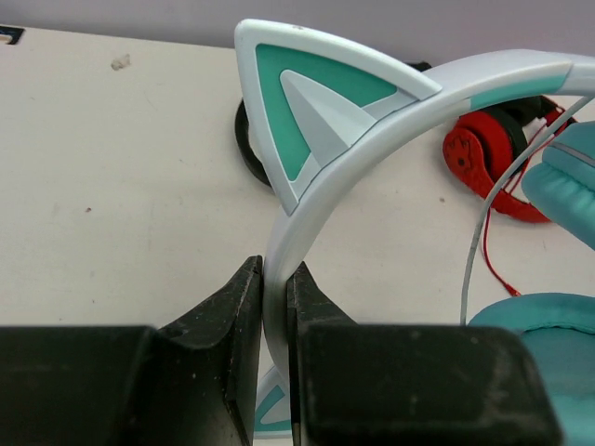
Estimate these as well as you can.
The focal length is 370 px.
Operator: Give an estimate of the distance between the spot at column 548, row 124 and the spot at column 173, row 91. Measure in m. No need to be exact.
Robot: 0.50 m.
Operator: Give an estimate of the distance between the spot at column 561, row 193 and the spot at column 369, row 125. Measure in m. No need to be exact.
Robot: 0.07 m.
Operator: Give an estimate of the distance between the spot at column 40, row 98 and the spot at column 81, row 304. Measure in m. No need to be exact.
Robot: 0.29 m.
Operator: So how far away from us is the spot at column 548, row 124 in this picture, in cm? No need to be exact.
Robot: 48 cm.
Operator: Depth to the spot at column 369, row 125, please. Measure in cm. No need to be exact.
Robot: 10 cm.
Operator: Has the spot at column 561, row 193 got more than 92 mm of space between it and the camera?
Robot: Yes.
